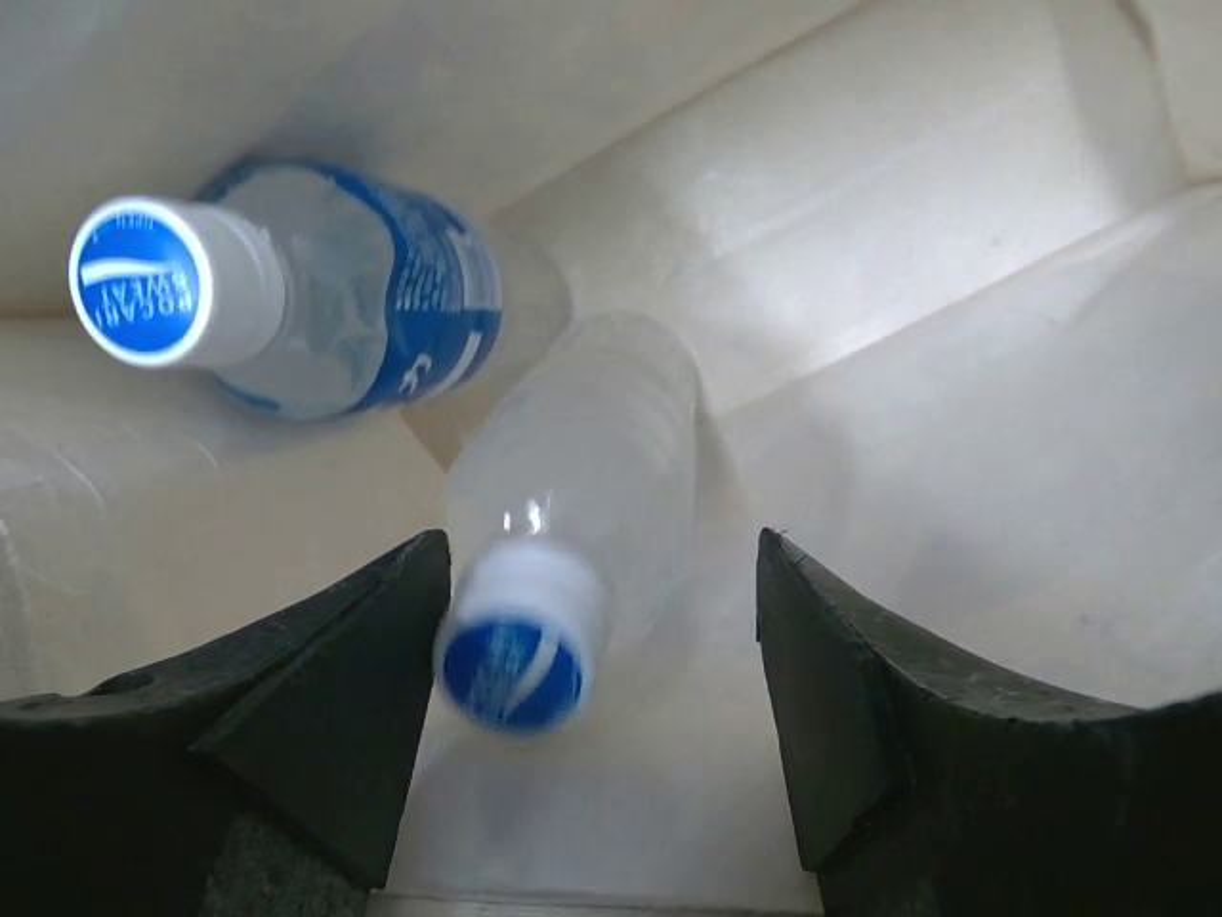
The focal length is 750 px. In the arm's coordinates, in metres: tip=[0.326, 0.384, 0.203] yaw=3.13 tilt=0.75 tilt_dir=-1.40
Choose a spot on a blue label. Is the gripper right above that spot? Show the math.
Blue label: pixel (510, 673)
Going straight down, the gripper lands at: (599, 547)
Error right in the picture ~ -0.007 m
Error up in the picture ~ -0.012 m
Picture right, in the arm's axes = (cos(yaw), sin(yaw)) = (cos(3.13), sin(3.13)) = (-1.000, 0.012)
Picture up, in the arm's axes = (-sin(yaw), cos(yaw)) = (-0.012, -1.000)
Move = error right * picture right + error up * picture up = -0.007 * (-1.000, 0.012) + (-0.012) * (-0.012, -1.000) = (0.007, 0.012) m
Goal = tip + move = (0.326, 0.384) + (0.007, 0.012) = (0.333, 0.396) m
Length of the move = sqrt(0.007**2 + 0.012**2) = 0.014 m
Lined up (within 0.02 m)? 0.014 < 0.02, so yes
